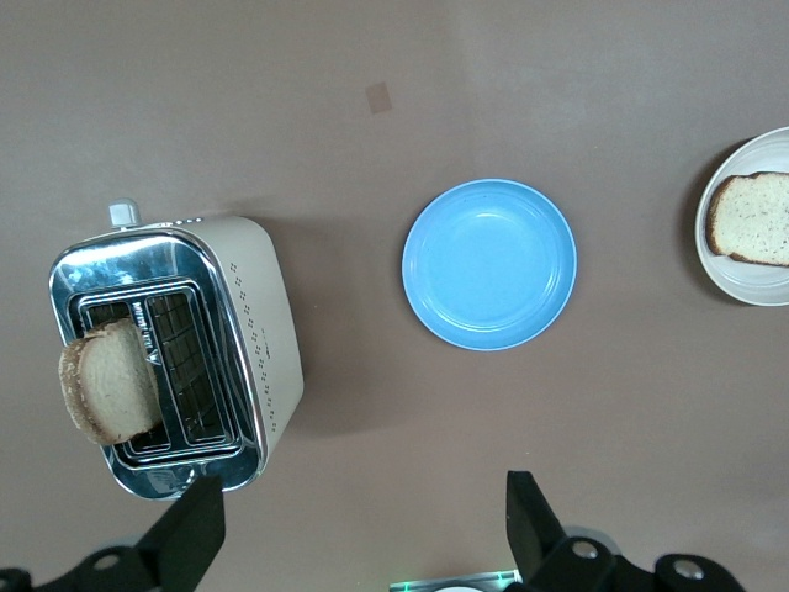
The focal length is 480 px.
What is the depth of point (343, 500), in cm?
64.8
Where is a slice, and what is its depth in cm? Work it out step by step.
Position in the image: (107, 381)
Opposite edges: (90, 331), (126, 440)
Span in pixels = √((126 − 90)² + (440 − 331)²) = 115 px
Physical span ≈ 9.6 cm
Distance from the camera = focal length × physical span / span in pixels = 480 × 9.6 / 115 = 40.1 cm
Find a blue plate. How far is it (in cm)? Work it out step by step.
Position in the image: (488, 258)
Opposite edges: (402, 264), (576, 264)
Span in pixels = 576 − 402 = 174 px
Physical span ≈ 19.9 cm
Distance from the camera = focal length × physical span / span in pixels = 480 × 19.9 / 174 = 54.9 cm
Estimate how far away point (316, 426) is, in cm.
62.2
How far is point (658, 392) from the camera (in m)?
0.601
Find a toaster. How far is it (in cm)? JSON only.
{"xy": [199, 284], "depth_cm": 39.4}
